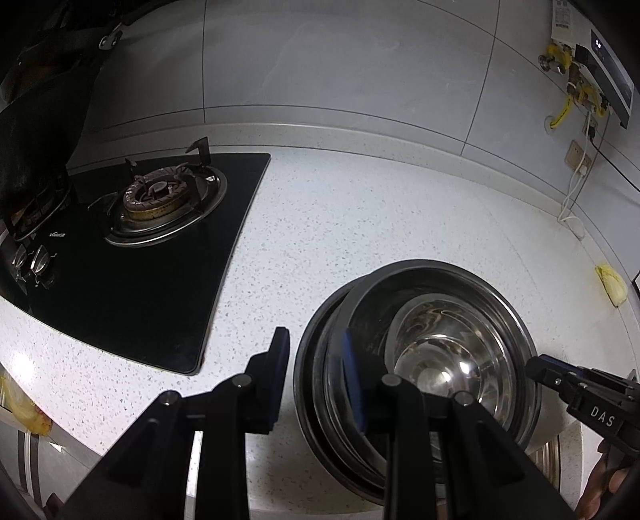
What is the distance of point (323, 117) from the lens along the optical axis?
1.416ft

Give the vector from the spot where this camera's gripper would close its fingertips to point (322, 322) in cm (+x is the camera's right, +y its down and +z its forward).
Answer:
(0.4, 0.4, 4.6)

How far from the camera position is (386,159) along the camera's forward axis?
48.0 cm

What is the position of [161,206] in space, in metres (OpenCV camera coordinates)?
(-0.197, -0.080, 0.259)

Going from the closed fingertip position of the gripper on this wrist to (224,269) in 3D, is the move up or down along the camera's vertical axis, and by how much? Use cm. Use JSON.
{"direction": "up", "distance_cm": 3.5}

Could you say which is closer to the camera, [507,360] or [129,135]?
[507,360]

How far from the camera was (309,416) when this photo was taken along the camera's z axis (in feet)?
0.394

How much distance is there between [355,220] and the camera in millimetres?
311

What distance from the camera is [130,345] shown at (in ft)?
0.527

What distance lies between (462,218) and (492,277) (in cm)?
13.1

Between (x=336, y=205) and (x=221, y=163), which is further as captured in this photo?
(x=221, y=163)

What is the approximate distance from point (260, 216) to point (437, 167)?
42.7 cm

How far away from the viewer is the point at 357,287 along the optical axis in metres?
0.170

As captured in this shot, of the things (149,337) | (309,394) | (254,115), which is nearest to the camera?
(309,394)

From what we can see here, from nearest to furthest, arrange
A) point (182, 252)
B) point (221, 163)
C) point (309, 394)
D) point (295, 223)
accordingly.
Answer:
point (309, 394)
point (182, 252)
point (295, 223)
point (221, 163)

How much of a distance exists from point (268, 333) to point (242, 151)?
1.294 ft

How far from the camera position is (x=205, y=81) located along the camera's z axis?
355 mm

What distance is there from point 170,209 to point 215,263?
0.119 m

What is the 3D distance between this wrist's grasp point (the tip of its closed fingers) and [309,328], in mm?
45

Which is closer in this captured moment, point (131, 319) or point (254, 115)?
point (131, 319)

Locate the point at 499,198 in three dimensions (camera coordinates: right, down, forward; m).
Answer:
(0.453, -0.177, 0.468)

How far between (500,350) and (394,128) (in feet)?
1.523

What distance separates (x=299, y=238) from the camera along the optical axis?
0.907 feet

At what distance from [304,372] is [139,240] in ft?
0.794

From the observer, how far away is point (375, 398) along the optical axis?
74 millimetres

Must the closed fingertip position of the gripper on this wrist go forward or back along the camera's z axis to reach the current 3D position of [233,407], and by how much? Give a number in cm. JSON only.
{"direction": "back", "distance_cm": 6.7}

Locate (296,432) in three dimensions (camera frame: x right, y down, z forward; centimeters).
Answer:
(-1.5, 11.3, 14.4)
